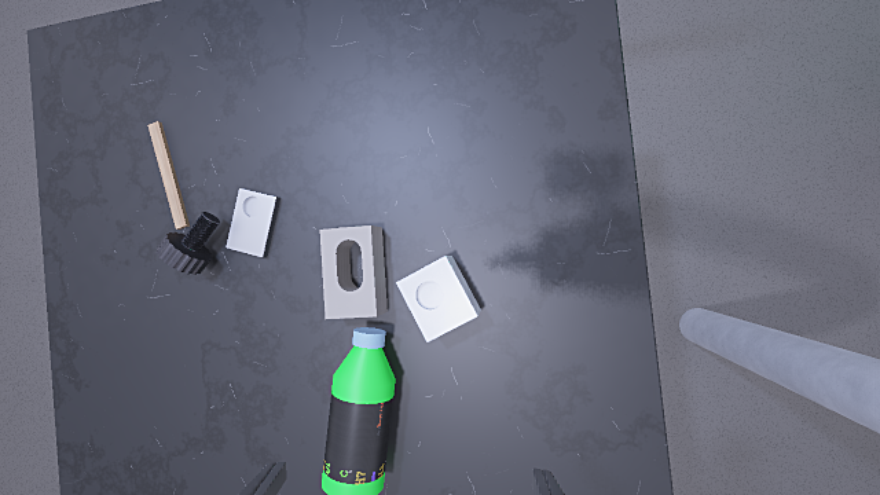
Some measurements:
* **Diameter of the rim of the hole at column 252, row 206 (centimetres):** 2.2
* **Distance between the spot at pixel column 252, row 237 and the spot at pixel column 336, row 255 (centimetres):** 10.9
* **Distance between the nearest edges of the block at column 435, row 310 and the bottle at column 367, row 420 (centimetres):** 3.5
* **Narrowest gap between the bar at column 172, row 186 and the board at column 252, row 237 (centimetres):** 5.4
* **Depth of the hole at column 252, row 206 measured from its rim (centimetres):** 0.5
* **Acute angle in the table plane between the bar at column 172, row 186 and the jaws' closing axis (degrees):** 72
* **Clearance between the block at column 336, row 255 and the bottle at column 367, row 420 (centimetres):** 1.1
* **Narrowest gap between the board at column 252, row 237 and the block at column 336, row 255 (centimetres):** 6.7
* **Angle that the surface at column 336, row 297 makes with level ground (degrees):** 0
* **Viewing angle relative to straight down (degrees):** 9
